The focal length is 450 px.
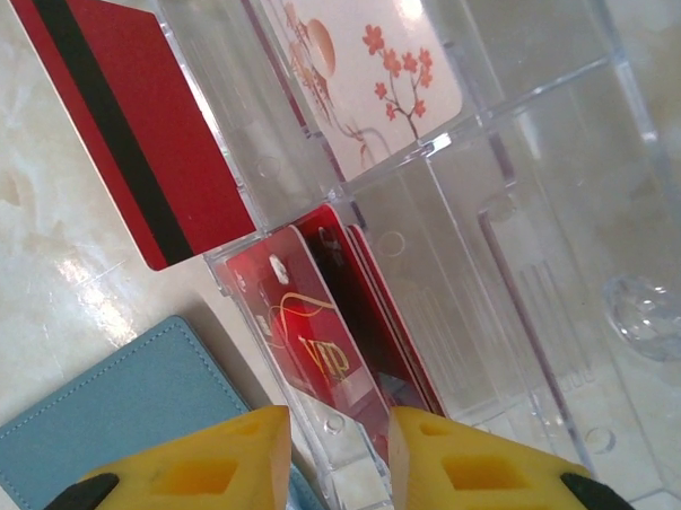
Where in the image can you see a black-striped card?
(123, 122)

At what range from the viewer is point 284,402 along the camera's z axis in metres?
0.18

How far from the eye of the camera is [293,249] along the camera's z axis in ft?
0.32

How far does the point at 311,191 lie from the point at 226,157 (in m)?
0.03

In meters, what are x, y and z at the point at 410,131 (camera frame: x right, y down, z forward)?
(0.013, -0.023, 0.085)

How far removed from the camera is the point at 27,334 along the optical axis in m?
0.18

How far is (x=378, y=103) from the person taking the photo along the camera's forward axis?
0.09m

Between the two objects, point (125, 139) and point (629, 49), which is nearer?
point (125, 139)

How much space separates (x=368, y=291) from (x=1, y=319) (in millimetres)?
166

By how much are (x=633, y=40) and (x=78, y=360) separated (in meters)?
0.24

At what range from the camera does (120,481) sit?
2.42 inches

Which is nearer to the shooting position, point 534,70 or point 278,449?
point 278,449

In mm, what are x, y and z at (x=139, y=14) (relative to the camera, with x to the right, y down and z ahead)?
(-67, -80, 146)

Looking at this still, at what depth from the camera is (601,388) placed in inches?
6.82

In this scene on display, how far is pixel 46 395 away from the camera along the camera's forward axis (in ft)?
0.59

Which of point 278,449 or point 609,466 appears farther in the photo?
point 609,466

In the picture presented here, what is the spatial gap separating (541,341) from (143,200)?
150 mm

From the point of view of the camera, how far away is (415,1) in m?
0.07
